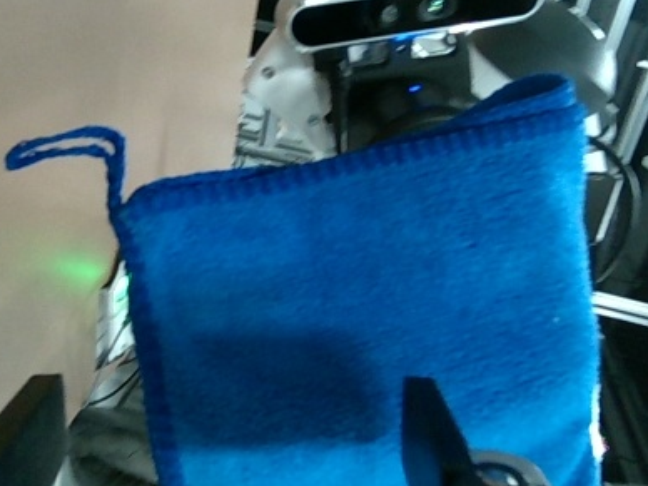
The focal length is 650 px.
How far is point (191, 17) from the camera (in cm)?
112.9
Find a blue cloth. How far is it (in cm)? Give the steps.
Position in the image: (299, 288)
Edges: (140, 359), (590, 306)
Span in pixels = √((590 − 140)² + (359 − 306)²) = 453 px
Real span ≈ 11.6 cm
Depth = focal length × real span / span in pixels = 650 × 11.6 / 453 = 16.6 cm
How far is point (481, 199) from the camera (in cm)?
16.0
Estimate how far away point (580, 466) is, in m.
0.162
